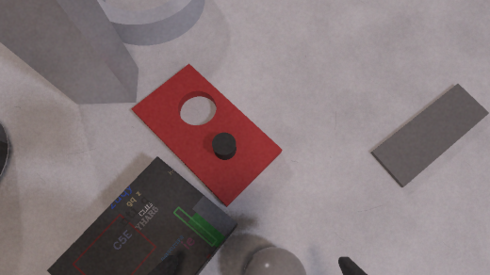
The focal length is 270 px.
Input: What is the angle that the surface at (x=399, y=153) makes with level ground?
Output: 0°
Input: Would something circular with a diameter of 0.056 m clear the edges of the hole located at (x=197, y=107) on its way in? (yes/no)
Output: No
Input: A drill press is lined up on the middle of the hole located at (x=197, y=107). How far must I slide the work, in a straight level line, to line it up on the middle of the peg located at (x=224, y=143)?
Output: 0.040 m
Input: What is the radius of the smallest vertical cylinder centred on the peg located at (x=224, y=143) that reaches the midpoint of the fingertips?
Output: 0.075 m
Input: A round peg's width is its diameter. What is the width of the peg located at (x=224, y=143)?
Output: 0.017 m
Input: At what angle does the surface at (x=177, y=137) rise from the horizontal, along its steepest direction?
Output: 0°
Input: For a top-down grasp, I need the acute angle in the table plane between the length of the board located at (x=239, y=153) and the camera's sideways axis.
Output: 45°
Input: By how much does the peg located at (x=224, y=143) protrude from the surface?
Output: 0.013 m
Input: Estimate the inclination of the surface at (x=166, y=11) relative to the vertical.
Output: 89°
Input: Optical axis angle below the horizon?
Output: 69°
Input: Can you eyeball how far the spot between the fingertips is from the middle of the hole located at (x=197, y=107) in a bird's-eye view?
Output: 0.114 m
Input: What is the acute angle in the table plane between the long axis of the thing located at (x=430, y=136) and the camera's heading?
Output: 52°
